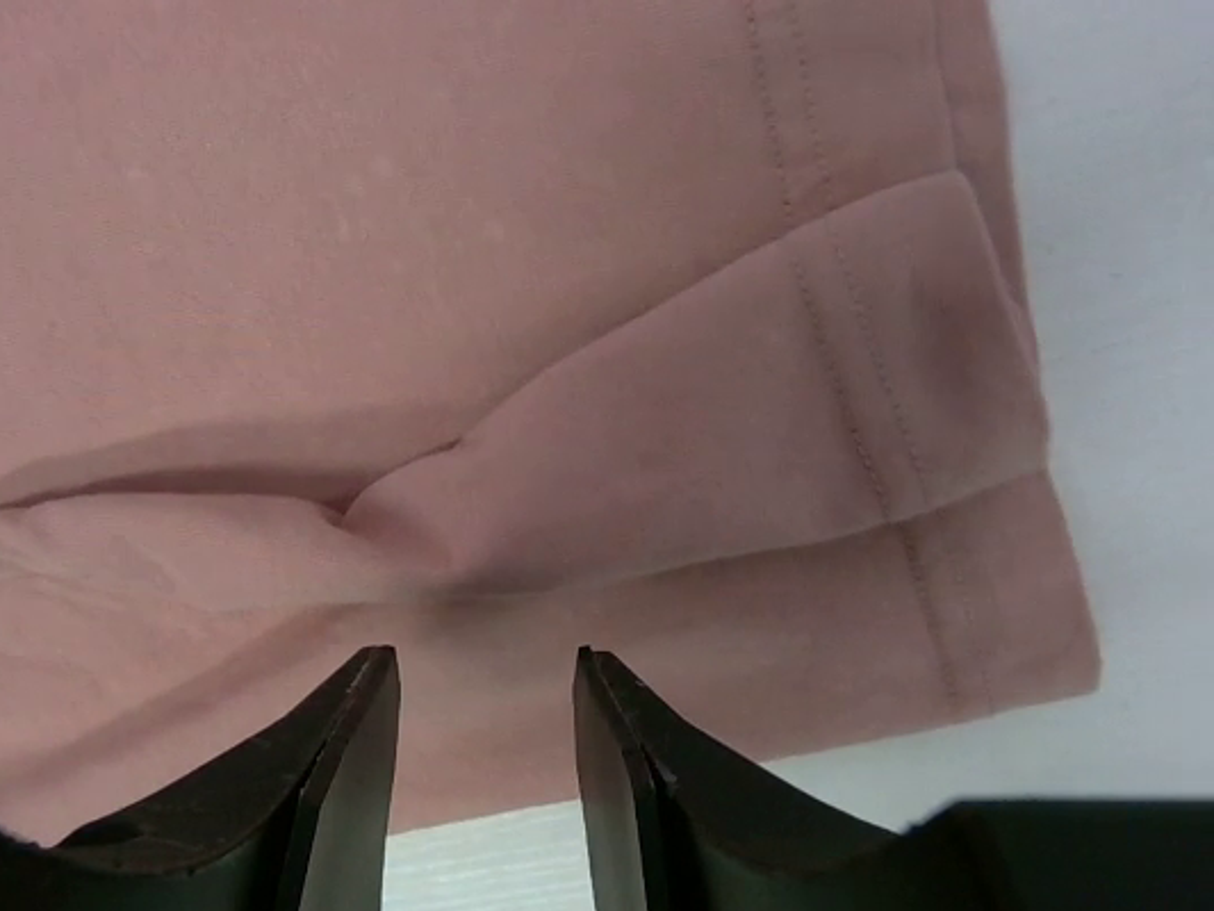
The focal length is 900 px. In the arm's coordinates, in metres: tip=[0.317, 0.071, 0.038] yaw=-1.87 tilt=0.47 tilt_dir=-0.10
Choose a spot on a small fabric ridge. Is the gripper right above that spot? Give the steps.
Small fabric ridge: pixel (445, 490)
Going straight down, the gripper lands at: (496, 599)
Error right in the image ≈ -0.010 m
Error up in the image ≈ 0.021 m
Image right, in the arm's axes = (cos(yaw), sin(yaw)) = (cos(-1.87), sin(-1.87)) = (-0.295, -0.956)
Image up, in the arm's axes = (-sin(yaw), cos(yaw)) = (0.956, -0.295)
Move = error right × image right + error up × image up = -0.010 × (-0.295, -0.956) + 0.021 × (0.956, -0.295) = (0.023, 0.003) m
Target = tip + move = (0.317, 0.071) + (0.023, 0.003) = (0.340, 0.074) m
Length of the move = √(0.023² + 0.003²) = 0.023 m
Lined up (within 0.02 m)? 0.023 ≥ 0.02, so no
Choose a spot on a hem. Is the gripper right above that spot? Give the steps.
Hem: pixel (900, 456)
Going straight down, the gripper lands at: (496, 599)
Error right in the image ≈ 0.070 m
Error up in the image ≈ 0.030 m
Image right, in the arm's axes = (cos(yaw), sin(yaw)) = (cos(-1.87), sin(-1.87)) = (-0.295, -0.956)
Image up, in the arm's axes = (-sin(yaw), cos(yaw)) = (0.956, -0.295)
Move = error right × image right + error up × image up = 0.070 × (-0.295, -0.956) + 0.030 × (0.956, -0.295) = (0.008, -0.076) m
Target = tip + move = (0.317, 0.071) + (0.008, -0.076) = (0.325, -0.005) m
Length of the move = √(0.008² + (-0.076)²) = 0.076 m
Lined up (within 0.02 m)? 0.076 ≥ 0.02, so no
